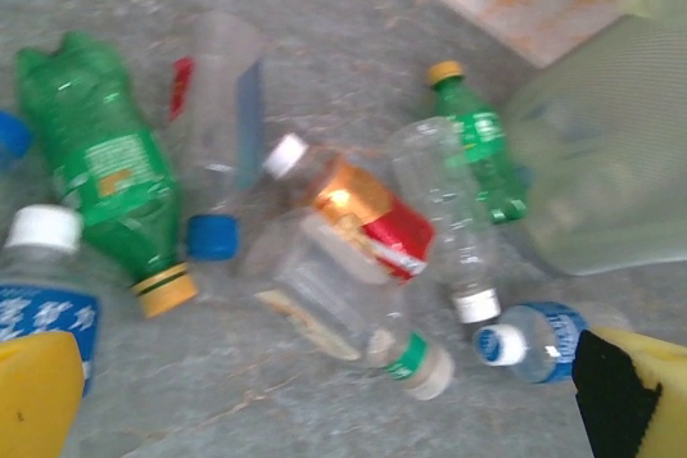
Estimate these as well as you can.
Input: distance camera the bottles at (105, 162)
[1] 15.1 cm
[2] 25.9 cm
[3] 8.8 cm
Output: 2
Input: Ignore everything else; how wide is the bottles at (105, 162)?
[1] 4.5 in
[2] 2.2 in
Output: 2
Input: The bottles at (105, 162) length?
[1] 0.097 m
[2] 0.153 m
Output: 2
